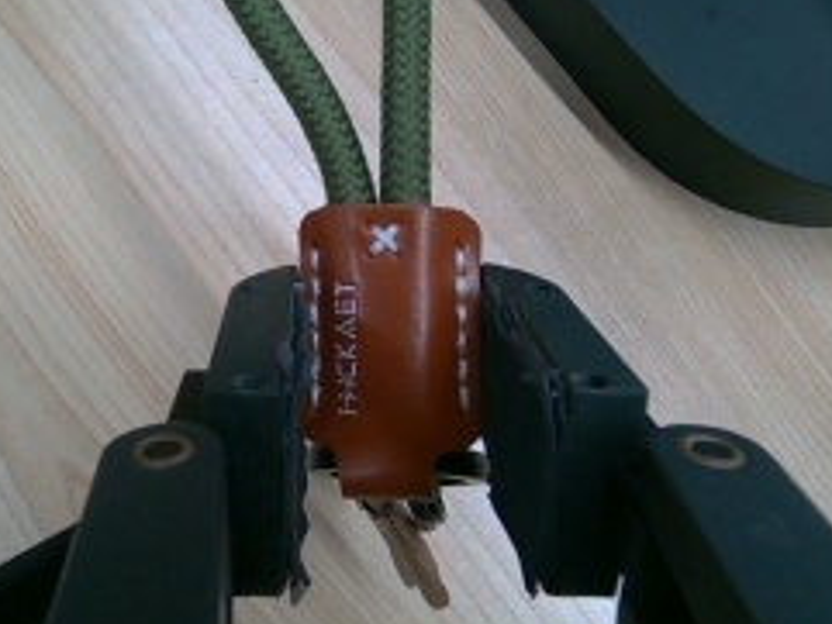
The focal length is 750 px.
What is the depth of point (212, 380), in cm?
7.6
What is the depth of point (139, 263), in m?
0.208
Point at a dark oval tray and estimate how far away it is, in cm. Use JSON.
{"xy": [799, 18], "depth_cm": 23.4}
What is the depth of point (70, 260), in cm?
20.8
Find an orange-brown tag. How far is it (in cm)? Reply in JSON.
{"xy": [391, 256], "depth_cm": 9.3}
